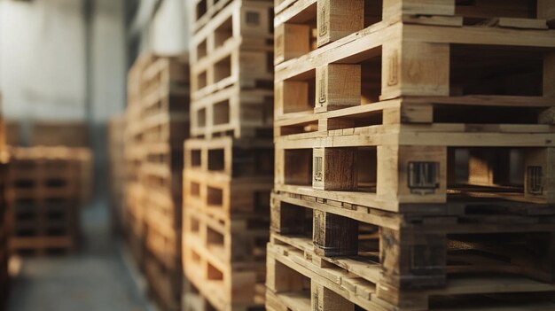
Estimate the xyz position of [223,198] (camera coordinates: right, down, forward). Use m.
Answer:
(-0.36, 0.28, 4.21)

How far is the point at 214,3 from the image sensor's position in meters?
4.73

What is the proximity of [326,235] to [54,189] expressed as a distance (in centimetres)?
911

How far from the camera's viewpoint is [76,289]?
27.6 ft

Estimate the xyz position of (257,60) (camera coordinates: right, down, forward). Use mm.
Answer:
(-131, -622, 4121)

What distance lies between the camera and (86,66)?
706 inches

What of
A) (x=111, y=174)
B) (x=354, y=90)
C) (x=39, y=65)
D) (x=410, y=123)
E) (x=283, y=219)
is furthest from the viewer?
(x=39, y=65)

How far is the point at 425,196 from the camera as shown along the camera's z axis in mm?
2184

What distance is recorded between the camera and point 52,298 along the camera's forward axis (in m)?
7.95

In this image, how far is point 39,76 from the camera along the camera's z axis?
702 inches

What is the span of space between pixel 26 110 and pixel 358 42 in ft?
54.9

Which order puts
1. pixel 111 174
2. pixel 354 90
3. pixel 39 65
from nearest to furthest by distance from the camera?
1. pixel 354 90
2. pixel 111 174
3. pixel 39 65

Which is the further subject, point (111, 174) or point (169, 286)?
point (111, 174)

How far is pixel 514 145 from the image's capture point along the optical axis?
7.48 feet

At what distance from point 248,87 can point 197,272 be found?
160cm

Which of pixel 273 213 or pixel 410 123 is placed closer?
pixel 410 123

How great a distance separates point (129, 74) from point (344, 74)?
7.14 meters

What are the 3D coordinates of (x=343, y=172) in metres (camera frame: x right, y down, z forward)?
(0.29, 0.07, 2.75)

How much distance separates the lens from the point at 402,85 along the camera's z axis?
85.2 inches

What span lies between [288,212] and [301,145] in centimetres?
48

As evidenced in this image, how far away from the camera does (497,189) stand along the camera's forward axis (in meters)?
3.11

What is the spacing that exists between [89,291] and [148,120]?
8.46 ft

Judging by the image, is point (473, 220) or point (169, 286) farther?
point (169, 286)
